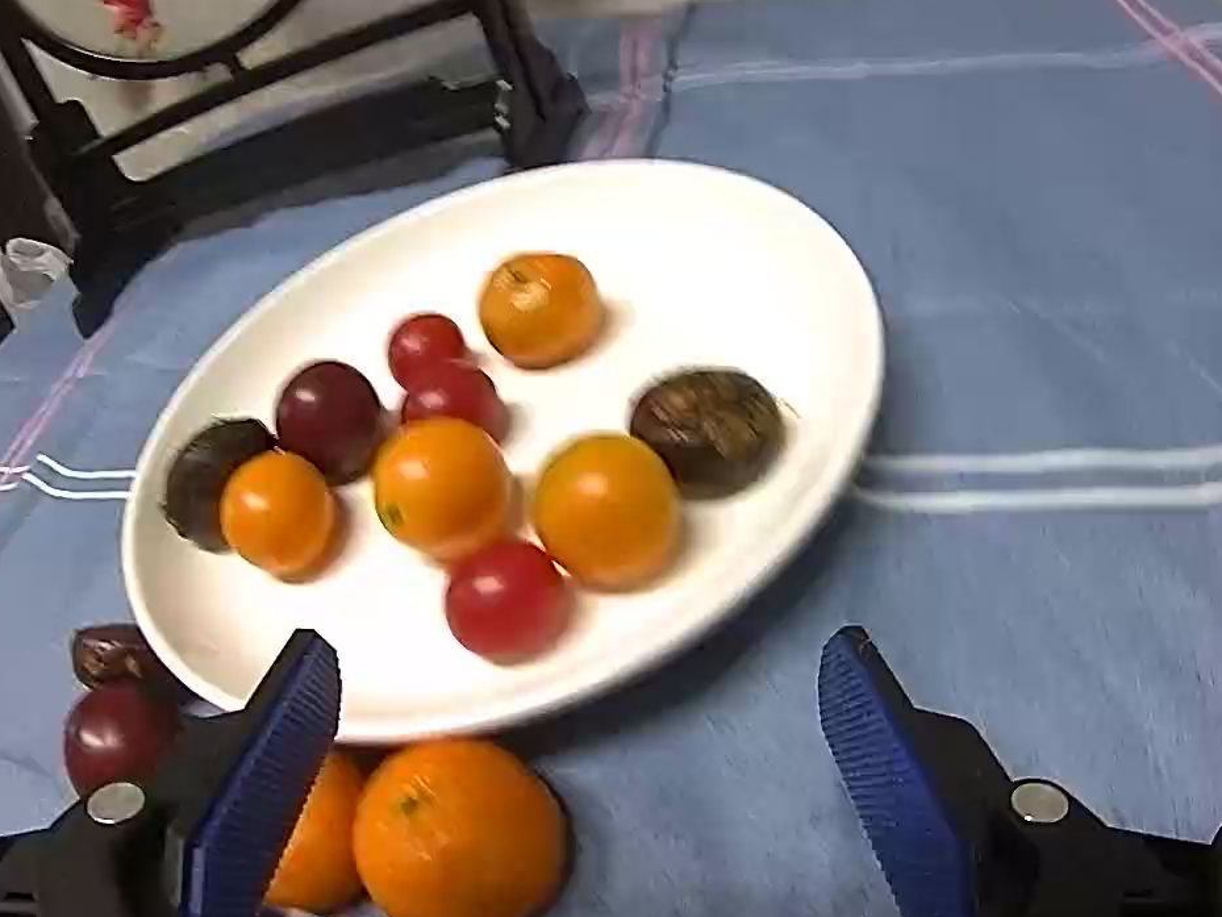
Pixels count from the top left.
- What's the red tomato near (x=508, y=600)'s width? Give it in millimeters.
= 30
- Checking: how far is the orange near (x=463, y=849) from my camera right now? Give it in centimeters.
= 13.9
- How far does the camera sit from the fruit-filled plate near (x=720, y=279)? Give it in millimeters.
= 282
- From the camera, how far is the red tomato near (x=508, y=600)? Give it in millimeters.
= 188
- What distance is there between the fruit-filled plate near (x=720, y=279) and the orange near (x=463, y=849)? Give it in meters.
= 0.208
